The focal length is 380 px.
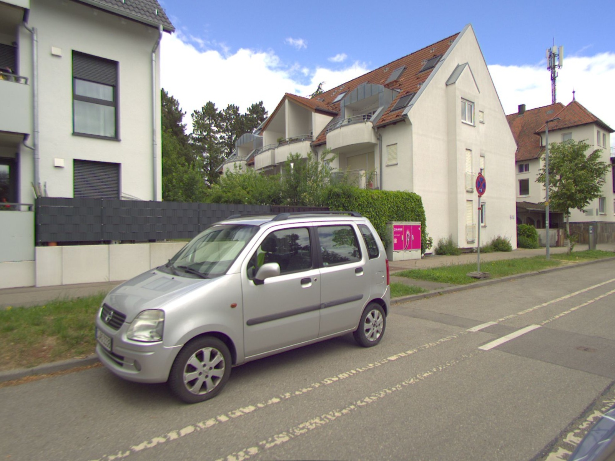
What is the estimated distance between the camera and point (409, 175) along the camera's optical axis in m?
18.4

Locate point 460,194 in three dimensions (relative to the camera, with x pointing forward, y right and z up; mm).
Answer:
(19901, 8014, 1788)

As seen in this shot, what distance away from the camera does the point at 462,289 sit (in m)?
9.34

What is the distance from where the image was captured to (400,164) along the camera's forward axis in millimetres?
18883

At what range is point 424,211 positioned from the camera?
58.4ft

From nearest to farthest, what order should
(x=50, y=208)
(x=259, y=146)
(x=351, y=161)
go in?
(x=50, y=208) → (x=351, y=161) → (x=259, y=146)

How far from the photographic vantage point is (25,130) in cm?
872

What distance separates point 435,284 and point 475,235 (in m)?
13.0

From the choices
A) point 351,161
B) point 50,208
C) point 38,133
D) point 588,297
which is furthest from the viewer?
point 351,161

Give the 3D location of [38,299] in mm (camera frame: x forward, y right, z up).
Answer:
(6862, -4817, -1188)

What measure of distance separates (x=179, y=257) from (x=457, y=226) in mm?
18205

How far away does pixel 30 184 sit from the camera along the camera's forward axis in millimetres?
9510

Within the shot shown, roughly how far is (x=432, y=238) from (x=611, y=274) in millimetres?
6535

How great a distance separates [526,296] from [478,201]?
13.8m

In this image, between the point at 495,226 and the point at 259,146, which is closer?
the point at 495,226

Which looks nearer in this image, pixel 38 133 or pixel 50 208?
pixel 50 208

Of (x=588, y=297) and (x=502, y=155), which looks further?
(x=502, y=155)

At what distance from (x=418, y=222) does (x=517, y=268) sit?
190 inches

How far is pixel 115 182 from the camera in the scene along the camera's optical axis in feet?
35.7

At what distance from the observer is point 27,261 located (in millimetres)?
8719

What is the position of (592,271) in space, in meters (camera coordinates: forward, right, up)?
(13.24, 9.89, -1.36)

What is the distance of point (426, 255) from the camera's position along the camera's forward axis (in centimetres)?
1774

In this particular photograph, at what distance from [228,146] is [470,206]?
4084 centimetres
